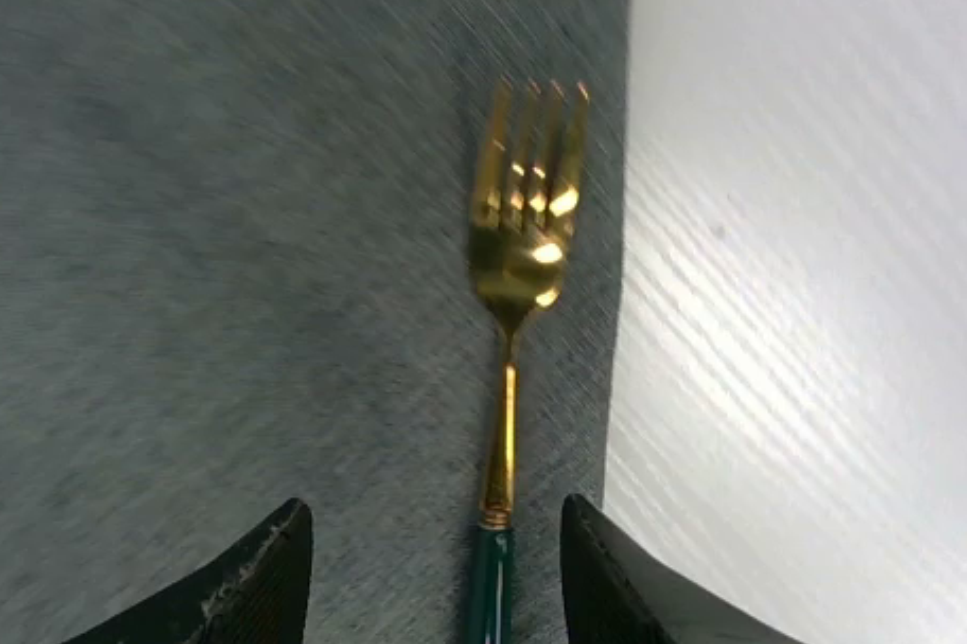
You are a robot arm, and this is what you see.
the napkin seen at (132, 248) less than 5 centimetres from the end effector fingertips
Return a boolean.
False
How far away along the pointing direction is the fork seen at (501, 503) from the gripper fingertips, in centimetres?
4 centimetres ahead.
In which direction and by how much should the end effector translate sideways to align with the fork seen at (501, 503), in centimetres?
Should be 2 centimetres to the right.
